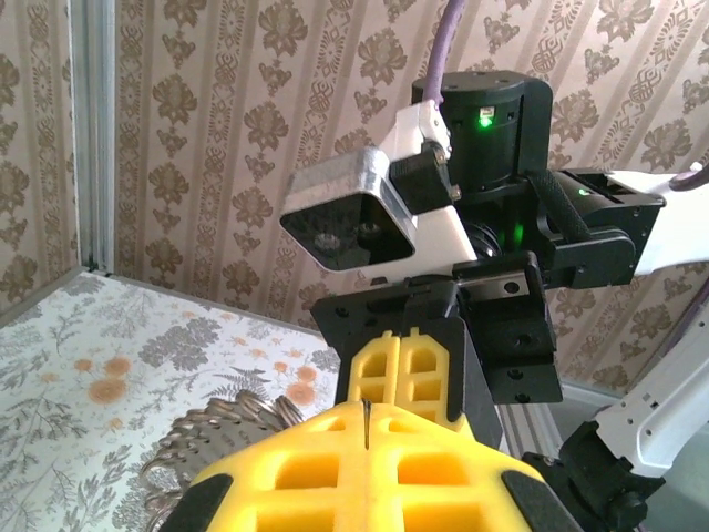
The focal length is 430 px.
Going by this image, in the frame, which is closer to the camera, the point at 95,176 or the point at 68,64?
the point at 68,64

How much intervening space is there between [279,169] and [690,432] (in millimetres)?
600

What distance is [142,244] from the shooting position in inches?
29.80

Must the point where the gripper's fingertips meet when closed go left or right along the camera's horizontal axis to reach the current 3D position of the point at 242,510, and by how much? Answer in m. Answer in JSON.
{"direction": "left", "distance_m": 0.017}

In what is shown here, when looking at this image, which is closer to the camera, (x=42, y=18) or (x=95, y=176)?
(x=42, y=18)

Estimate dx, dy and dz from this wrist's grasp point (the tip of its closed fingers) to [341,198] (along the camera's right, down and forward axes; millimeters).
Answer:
(-7, -57, 53)

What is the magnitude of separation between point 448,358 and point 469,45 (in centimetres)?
55.1

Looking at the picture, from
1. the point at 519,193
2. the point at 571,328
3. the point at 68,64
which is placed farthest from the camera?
the point at 571,328

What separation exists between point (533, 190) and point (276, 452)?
0.209 metres

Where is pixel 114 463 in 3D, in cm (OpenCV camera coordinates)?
(-25.3, 20.5, 44.3)

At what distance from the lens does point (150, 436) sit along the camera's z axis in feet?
1.577

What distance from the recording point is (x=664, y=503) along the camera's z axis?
594 millimetres

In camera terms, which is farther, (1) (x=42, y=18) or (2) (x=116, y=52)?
(2) (x=116, y=52)

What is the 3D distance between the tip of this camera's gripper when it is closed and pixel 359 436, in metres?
0.019

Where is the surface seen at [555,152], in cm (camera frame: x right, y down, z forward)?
(28.8, -16.7, 62.7)

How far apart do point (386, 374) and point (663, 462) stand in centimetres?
41.7

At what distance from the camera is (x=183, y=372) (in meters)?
0.573

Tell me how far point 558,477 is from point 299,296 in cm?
47.7

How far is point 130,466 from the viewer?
17.57 inches

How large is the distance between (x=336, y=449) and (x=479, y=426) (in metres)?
0.090

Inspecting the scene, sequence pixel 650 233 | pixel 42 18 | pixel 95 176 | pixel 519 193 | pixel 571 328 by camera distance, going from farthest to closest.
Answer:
pixel 571 328, pixel 95 176, pixel 42 18, pixel 650 233, pixel 519 193

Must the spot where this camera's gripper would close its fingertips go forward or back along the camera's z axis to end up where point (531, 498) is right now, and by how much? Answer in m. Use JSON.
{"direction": "back", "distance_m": 0.036}

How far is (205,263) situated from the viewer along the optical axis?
76.2 cm

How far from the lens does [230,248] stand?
0.745 metres

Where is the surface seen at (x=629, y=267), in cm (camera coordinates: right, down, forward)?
(16.0, 0.1, 25.2)

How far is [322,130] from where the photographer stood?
0.642 m

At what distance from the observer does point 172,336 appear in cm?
62.6
